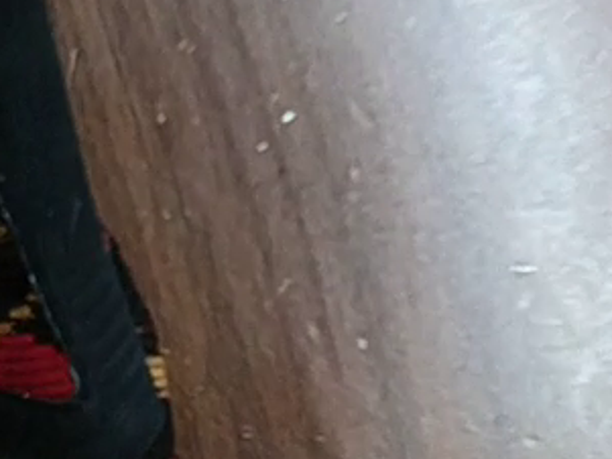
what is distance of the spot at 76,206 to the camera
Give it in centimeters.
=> 8.5
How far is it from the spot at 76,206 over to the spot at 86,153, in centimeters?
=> 3.1
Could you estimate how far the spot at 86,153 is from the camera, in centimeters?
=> 11.3
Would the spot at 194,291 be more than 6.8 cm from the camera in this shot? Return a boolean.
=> True
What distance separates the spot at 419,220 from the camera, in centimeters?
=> 11.4
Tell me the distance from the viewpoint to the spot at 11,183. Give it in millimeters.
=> 78
